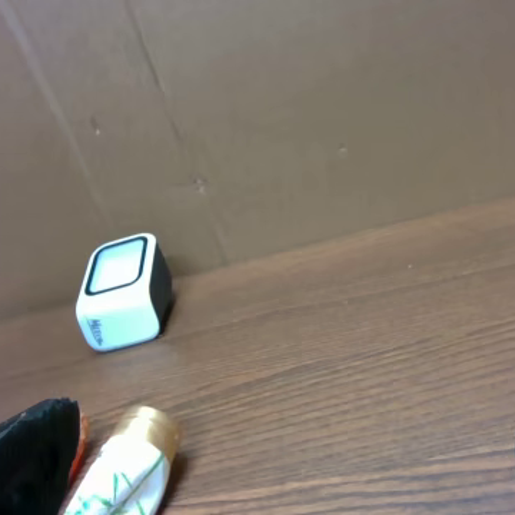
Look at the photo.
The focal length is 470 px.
To bring the tool in line with the tube, nudge it left.
The distance between the lens and the tube is 0.285 metres.
In the eye-in-hand camera, the up/down gap between the gripper's aim and the tube is 0.178 metres down.
